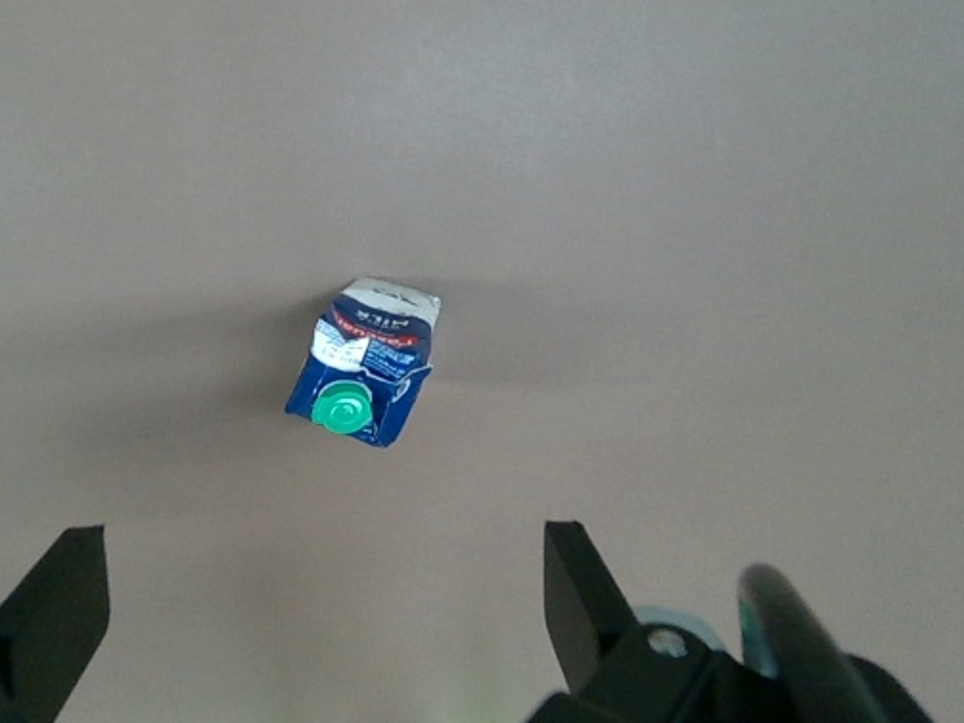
1. Ignore everything else; how wide is the green cap at pixel column 342, row 411 (millimetres)? Reply in plain English.
Probably around 32 millimeters.
